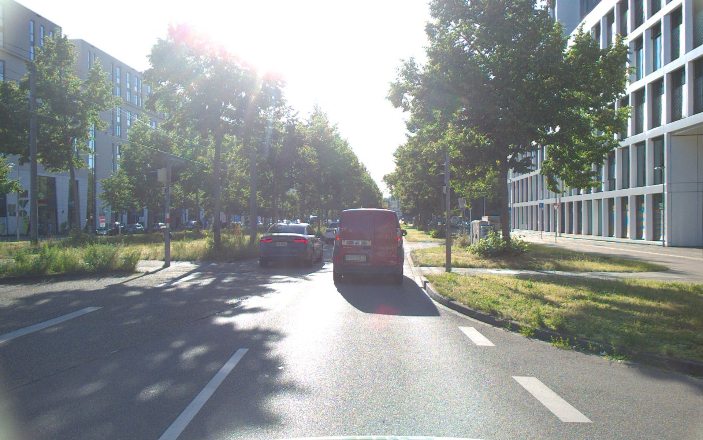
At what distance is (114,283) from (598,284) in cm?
1127

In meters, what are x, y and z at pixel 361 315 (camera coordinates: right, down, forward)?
(0.07, 1.54, 9.61)

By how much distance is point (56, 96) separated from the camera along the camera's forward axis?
31.2 metres

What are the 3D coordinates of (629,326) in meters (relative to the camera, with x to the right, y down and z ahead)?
(3.49, 1.34, 7.56)

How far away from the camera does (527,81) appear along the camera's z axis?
1909 cm

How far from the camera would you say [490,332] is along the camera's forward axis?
8497 mm

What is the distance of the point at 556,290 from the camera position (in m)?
12.4

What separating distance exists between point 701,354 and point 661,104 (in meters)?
35.1

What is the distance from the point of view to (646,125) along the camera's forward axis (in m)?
38.6

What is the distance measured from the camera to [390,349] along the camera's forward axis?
729 centimetres

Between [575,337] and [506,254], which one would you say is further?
[506,254]

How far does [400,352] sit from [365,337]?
85 cm

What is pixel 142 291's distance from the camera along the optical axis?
12.2 metres

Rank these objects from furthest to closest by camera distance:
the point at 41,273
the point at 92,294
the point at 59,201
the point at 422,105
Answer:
the point at 59,201, the point at 422,105, the point at 41,273, the point at 92,294

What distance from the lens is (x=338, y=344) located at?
7.41 meters

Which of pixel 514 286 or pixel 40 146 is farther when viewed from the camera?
pixel 40 146

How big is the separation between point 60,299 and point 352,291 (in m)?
5.73

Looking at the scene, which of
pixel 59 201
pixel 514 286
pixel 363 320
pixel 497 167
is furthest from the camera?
pixel 59 201

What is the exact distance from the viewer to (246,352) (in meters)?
6.73

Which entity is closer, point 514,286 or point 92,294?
point 92,294

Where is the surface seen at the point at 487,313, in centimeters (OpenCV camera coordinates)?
(215, 153, 977)

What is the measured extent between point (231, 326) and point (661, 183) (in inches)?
1378

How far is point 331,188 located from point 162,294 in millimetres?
49819
